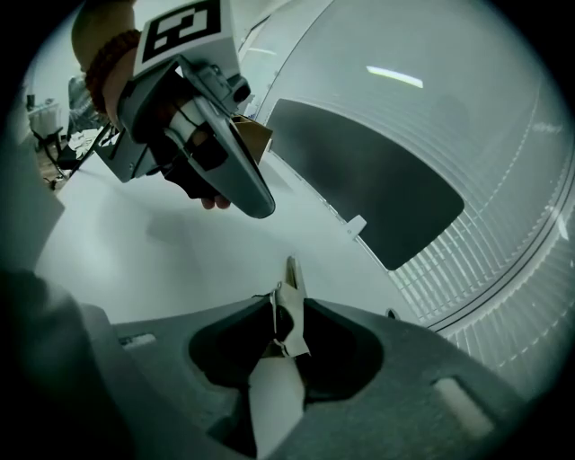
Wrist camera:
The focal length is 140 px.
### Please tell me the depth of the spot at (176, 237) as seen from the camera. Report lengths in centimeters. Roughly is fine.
About 17cm.

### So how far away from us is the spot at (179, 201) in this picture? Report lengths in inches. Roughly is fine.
About 8in.

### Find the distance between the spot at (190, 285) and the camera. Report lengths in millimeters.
About 140mm.

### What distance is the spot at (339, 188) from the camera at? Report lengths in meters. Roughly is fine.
About 0.37m.

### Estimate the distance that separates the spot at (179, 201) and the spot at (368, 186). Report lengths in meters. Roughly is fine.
About 0.43m.

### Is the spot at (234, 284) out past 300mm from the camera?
No.

